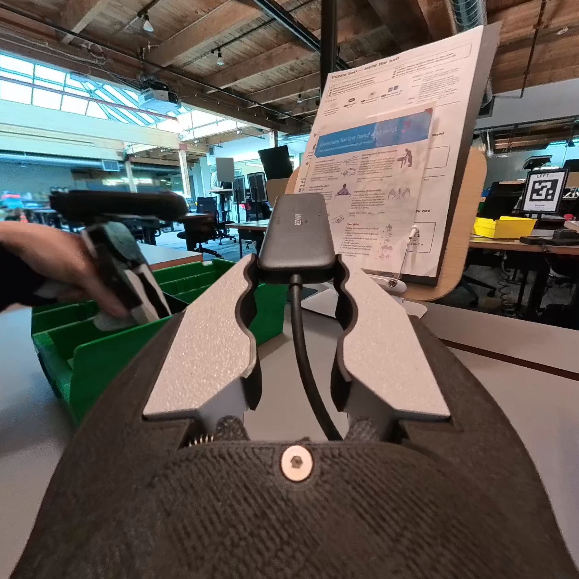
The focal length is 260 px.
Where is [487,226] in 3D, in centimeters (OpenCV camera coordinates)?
(111.0, -35.3, 142.2)

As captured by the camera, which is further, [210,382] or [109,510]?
[210,382]

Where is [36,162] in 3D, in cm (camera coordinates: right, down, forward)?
(-459.7, -231.7, 482.5)

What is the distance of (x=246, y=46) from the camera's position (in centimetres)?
438.9

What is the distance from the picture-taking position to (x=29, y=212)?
4.503 metres

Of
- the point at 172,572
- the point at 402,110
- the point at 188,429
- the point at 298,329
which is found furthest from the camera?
the point at 402,110

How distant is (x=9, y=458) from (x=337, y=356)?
1.116 ft

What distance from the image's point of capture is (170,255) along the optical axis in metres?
0.977

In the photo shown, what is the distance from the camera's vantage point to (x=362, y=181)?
0.440 meters

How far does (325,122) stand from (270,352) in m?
0.466

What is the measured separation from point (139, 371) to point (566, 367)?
0.497 metres

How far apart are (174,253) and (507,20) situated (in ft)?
18.536

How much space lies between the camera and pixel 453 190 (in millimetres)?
356

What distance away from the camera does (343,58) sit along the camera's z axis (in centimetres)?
463.2

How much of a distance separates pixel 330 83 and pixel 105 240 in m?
0.561

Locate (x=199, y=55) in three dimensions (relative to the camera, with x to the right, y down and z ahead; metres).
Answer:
(-1.599, -4.183, 4.594)

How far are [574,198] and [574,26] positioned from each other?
4084 millimetres

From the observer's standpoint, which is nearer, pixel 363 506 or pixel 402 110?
pixel 363 506

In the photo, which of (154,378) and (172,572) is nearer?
(172,572)

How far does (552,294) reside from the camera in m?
2.220

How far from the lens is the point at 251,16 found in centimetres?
323.7

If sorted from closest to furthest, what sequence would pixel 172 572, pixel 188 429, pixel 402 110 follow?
pixel 172 572 → pixel 188 429 → pixel 402 110

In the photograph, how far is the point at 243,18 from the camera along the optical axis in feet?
10.828
